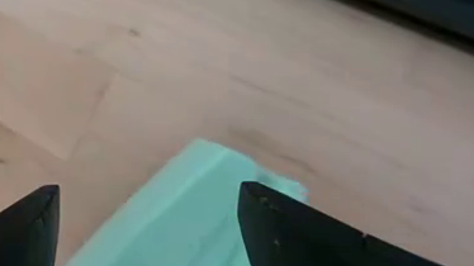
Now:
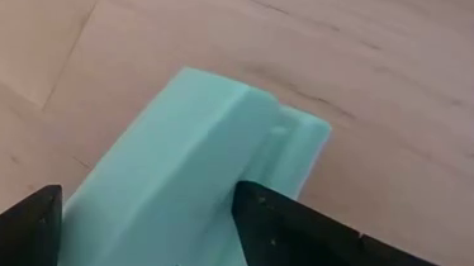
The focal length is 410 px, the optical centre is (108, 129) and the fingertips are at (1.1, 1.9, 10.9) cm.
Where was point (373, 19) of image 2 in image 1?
[328, 98]
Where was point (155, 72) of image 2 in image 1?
[163, 137]
